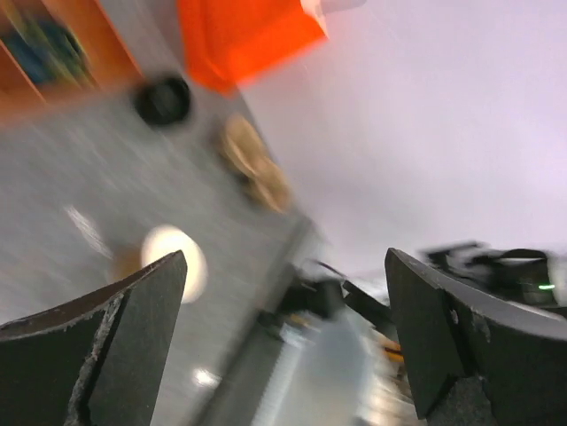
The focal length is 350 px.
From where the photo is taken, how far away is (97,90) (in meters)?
0.50

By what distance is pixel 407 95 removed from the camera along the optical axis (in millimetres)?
787

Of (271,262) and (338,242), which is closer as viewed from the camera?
(271,262)

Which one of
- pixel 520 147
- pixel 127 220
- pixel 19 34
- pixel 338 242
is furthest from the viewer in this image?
pixel 338 242

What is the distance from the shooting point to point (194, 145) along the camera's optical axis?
66.0 centimetres

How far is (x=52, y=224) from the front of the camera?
40.5cm

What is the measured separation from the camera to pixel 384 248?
1.02m

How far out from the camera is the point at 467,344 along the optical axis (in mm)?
81

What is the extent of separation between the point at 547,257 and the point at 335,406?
0.66m

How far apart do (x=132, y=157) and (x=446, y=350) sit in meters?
0.53

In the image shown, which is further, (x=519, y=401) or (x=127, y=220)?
(x=127, y=220)

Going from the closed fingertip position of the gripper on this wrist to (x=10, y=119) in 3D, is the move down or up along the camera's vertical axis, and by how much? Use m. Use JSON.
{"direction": "up", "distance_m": 0.127}

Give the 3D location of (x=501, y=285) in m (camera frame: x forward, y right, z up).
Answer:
(0.420, 0.260, -0.087)

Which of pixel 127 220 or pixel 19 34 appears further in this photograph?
pixel 127 220

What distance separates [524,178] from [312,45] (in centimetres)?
57.8

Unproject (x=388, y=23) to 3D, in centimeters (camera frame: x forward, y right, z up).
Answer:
(73.0, 21.1, 40.4)

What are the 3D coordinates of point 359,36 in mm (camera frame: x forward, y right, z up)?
(759, 155, 390)

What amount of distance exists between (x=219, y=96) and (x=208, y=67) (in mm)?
102

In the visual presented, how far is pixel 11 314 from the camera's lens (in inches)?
13.76

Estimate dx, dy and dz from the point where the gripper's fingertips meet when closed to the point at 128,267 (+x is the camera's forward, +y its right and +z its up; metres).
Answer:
(0.289, -0.201, -0.049)

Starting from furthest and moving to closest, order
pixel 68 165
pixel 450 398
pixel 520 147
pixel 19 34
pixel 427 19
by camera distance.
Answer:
1. pixel 520 147
2. pixel 427 19
3. pixel 68 165
4. pixel 19 34
5. pixel 450 398

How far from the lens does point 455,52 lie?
717mm

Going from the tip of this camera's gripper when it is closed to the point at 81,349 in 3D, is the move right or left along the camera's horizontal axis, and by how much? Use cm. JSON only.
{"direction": "left", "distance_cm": 4.3}

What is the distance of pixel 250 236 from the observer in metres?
0.74

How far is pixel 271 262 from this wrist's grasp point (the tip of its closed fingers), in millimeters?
645

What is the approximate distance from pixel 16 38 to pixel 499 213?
3.202 ft

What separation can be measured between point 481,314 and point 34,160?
48.3cm
